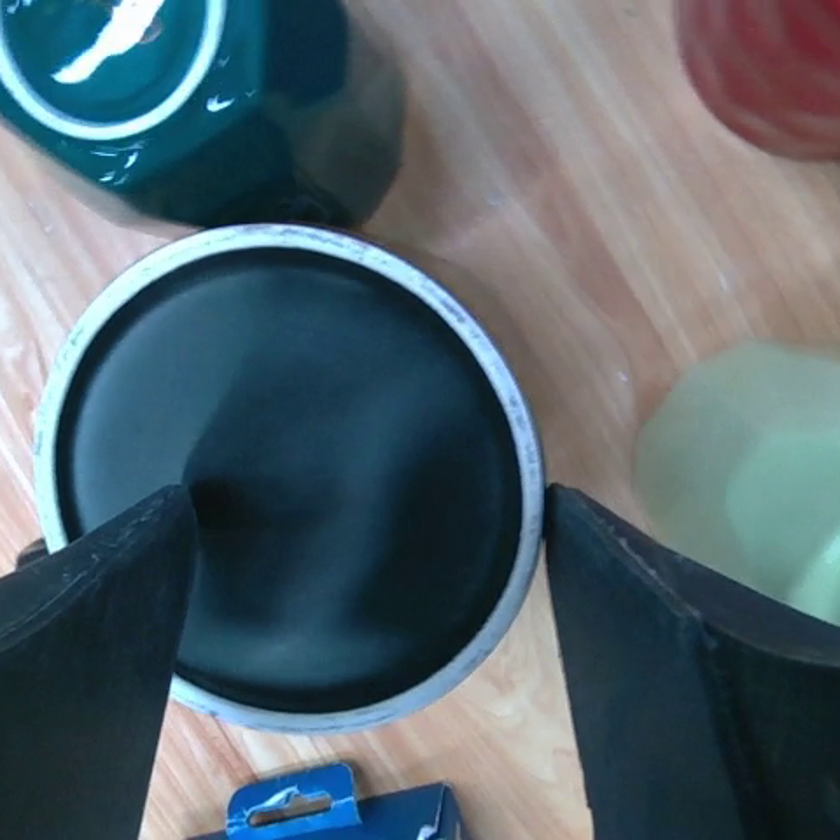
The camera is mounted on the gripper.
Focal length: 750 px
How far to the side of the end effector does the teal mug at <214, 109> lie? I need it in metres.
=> left: 0.02 metres
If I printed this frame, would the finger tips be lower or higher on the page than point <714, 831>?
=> higher
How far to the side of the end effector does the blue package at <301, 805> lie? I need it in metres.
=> left: 0.02 metres
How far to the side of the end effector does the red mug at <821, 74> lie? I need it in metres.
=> right: 0.10 metres
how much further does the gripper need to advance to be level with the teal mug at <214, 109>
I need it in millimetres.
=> 48 millimetres
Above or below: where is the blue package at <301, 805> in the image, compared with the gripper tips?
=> below
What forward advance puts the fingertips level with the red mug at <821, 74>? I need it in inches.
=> 3 inches
